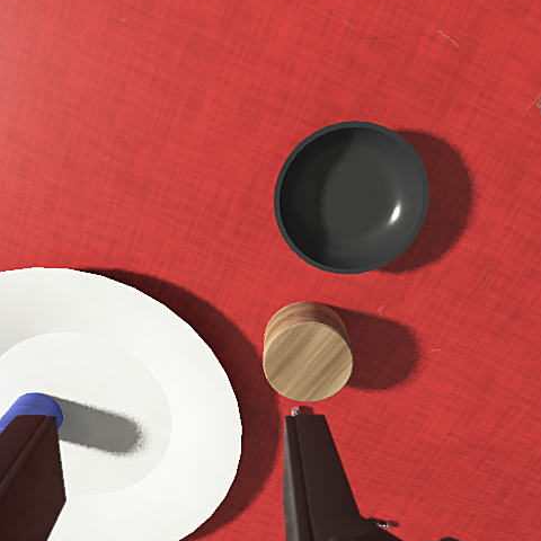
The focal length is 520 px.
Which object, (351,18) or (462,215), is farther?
(462,215)

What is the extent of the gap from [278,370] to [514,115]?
0.615ft

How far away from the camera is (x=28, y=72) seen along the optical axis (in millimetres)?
274

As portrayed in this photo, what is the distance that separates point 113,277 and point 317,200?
0.131m

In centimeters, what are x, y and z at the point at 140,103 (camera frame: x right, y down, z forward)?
(-7.0, -9.0, 27.9)

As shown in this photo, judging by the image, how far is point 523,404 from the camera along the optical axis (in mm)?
336

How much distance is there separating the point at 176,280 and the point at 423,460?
8.12 inches

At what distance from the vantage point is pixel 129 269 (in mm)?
309

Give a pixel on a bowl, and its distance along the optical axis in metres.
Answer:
[351, 197], 0.290 metres

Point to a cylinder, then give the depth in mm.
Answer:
[307, 352], 290 mm

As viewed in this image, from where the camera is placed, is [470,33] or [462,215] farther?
[462,215]

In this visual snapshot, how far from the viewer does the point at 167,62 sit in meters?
0.272

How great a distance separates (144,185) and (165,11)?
0.090 m

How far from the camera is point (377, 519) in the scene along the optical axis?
36.8 centimetres

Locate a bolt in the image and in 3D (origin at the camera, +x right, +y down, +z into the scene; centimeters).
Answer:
(382, 523), at (7.9, 17.9, 36.5)

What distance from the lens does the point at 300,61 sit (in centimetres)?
27.1

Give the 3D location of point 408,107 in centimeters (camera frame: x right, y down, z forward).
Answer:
(7.3, -8.6, 27.8)

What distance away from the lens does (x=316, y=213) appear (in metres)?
0.293

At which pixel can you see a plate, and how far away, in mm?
[111, 399], 334 mm

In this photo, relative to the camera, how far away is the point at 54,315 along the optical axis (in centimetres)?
31.0
